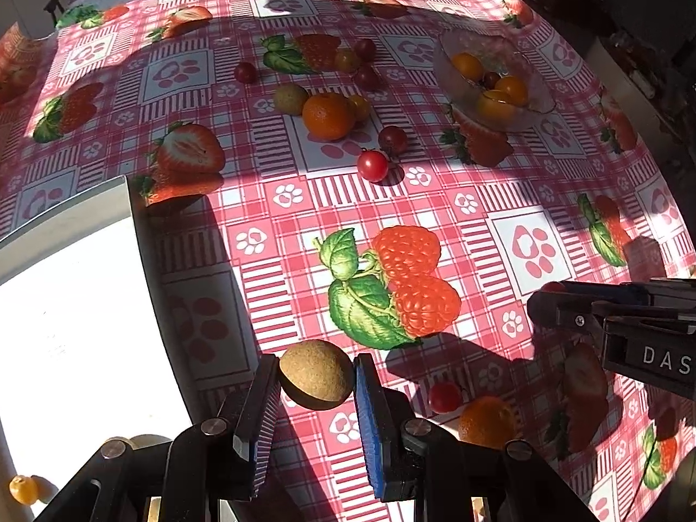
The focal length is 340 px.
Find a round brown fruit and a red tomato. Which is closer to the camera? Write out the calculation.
Round brown fruit: at (316, 372), depth ≈ 10.5 cm
Red tomato: at (445, 397), depth ≈ 17.0 cm
Comparison: 10.5 < 17.0
Closer to the camera: round brown fruit
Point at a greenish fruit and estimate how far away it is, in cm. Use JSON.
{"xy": [291, 98], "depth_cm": 22.7}
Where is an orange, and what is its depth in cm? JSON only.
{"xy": [486, 422], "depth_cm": 15.4}
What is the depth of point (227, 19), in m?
0.298
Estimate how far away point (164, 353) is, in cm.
14.5
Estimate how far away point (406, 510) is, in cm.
15.9
